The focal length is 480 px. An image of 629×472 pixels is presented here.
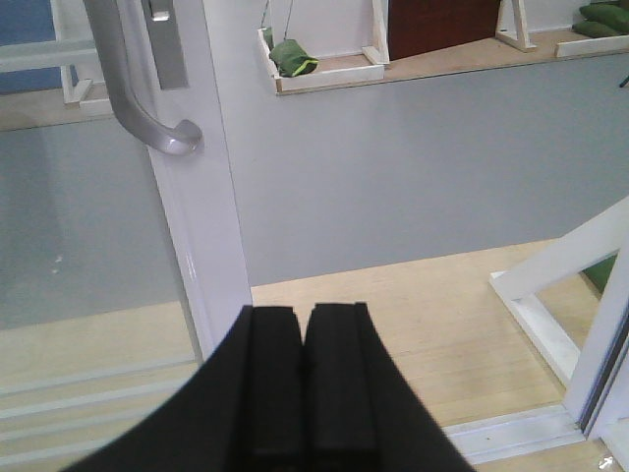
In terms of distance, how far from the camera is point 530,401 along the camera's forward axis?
3.448 feet

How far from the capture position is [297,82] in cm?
264.2

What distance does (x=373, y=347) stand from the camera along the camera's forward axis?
0.098 metres

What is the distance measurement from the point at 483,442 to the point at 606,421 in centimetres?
23.6

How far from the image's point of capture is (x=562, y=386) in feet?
3.547

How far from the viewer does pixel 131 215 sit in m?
0.557

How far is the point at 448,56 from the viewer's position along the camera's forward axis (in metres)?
2.938

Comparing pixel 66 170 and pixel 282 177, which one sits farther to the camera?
pixel 282 177

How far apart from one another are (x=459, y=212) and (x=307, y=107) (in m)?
1.107

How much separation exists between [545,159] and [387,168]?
0.613 m

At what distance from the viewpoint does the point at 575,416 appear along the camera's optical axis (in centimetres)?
99.4

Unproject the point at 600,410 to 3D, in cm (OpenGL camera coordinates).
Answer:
(54.8, -36.6, -92.1)

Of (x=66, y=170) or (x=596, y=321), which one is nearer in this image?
(x=66, y=170)

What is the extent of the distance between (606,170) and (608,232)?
1.139 metres

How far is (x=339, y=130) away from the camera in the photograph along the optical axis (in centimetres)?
223.8

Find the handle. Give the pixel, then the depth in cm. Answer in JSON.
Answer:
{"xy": [148, 118], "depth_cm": 43.2}

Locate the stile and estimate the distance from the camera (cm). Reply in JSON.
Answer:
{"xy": [200, 215], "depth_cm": 54.0}

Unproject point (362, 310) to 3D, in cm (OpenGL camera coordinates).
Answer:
(1.4, -2.3, -12.0)

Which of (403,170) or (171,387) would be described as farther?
(403,170)
